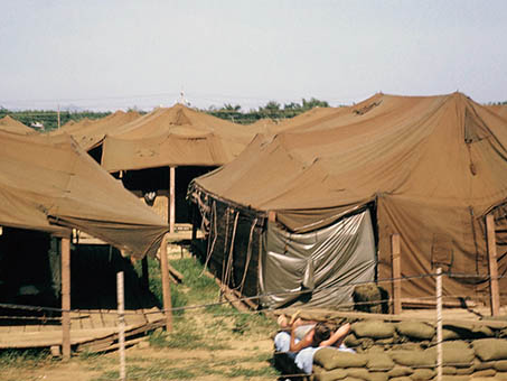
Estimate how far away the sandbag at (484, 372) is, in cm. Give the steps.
Edges: (471, 374), (497, 372)
Actual size ≈ 35.8 cm
Apparent size = √((497 − 471)² + (374 − 372)²) = 26 px
Focal length ≈ 680 px
Distance = focal length × actual size / apparent size = 680 × 35.8 / 26 = 936.3 cm
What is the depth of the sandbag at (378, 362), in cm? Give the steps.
Edges: (366, 364), (394, 365)
Actual size ≈ 36.9 cm
Apparent size = √((394 − 366)² + (365 − 364)²) = 28 px
Distance = focal length × actual size / apparent size = 680 × 36.9 / 28 = 896.1 cm
